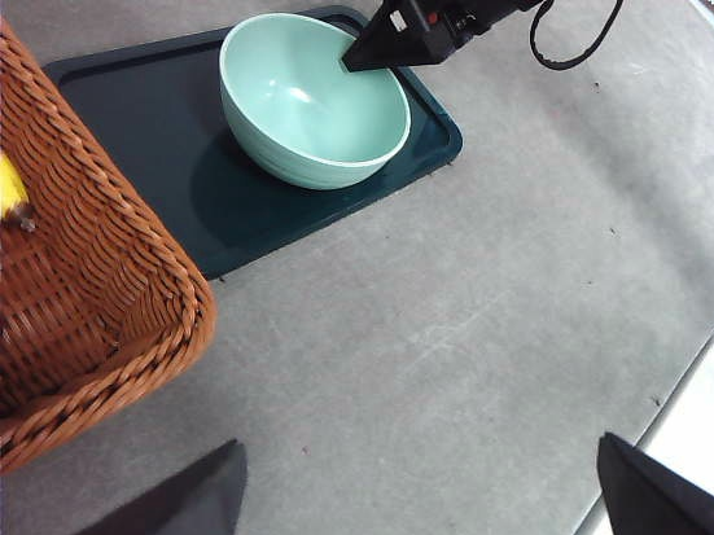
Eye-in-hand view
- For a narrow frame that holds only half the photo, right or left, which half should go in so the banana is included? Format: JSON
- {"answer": "left"}
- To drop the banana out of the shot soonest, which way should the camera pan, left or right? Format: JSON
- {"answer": "right"}
